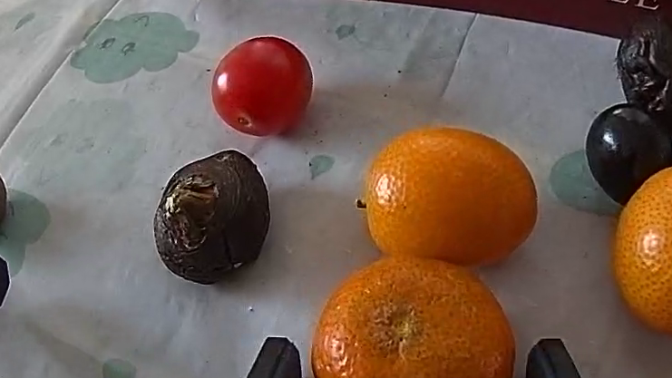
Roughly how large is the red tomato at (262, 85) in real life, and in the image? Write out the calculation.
Physical span ≈ 3.0 cm
Endpoints: (262, 36), (262, 137)
Apparent span = 137 - 36 = 101 px
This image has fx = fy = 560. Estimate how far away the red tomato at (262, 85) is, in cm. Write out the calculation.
Distance = focal length × physical span / apparent span = 560 × 3.0 / 101 = 16.6 cm
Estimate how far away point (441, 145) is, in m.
0.12
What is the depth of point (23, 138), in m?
0.19
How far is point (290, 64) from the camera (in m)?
0.16
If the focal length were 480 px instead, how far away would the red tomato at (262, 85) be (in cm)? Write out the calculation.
Distance = focal length × physical span / apparent span = 480 × 3.0 / 101 = 14.3 cm
